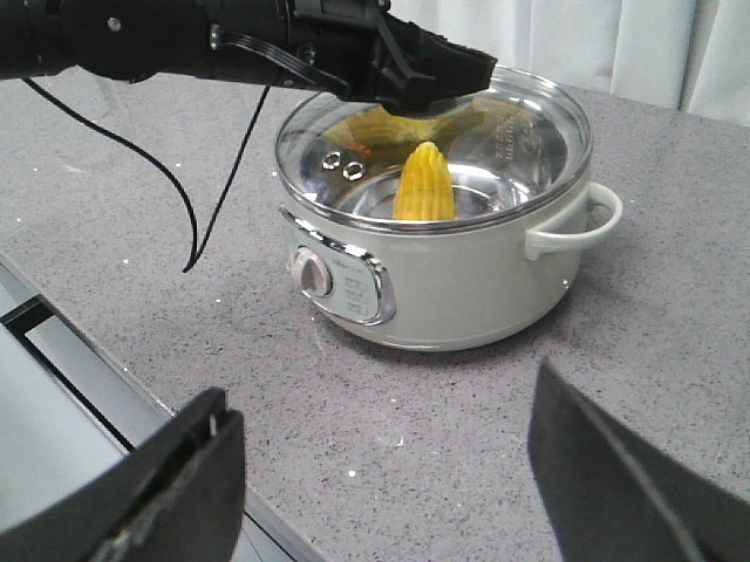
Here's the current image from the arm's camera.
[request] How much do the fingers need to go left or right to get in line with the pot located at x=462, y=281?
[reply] 0.055m right
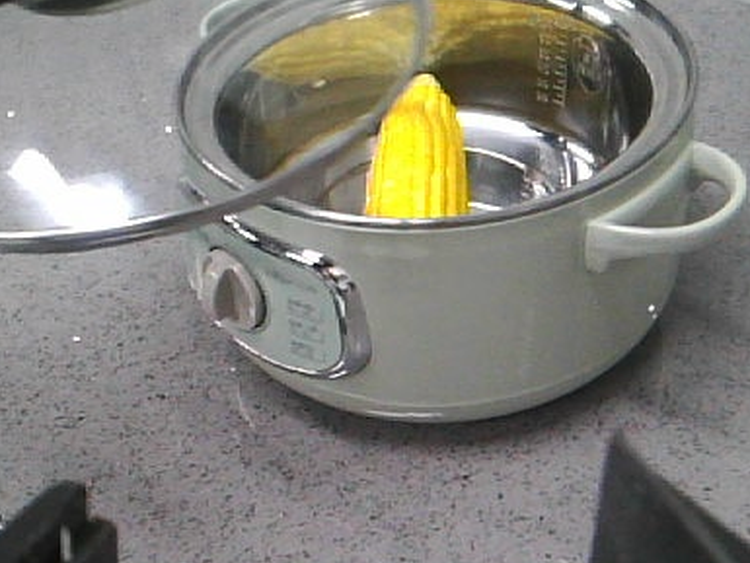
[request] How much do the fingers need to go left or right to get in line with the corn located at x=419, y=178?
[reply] 0.037m right
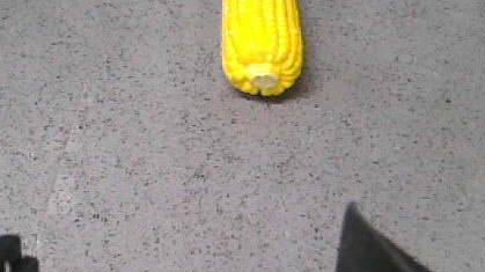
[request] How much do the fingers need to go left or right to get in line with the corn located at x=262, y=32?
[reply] 0.051m right
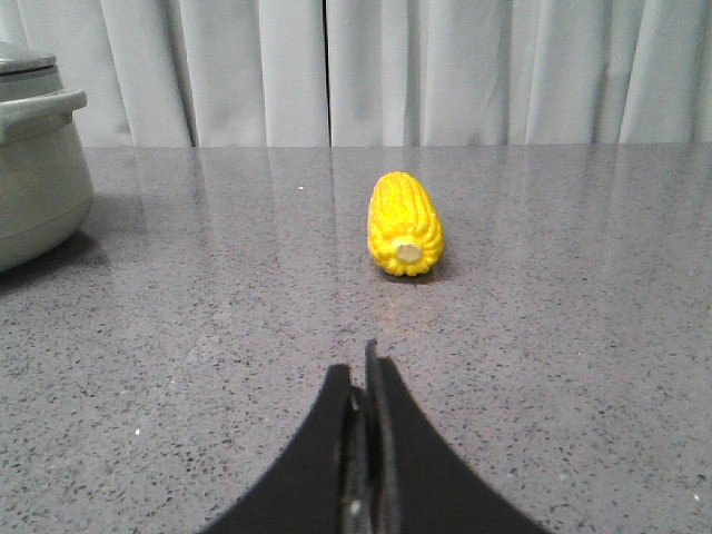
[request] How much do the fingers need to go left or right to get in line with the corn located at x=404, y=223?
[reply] 0.029m right
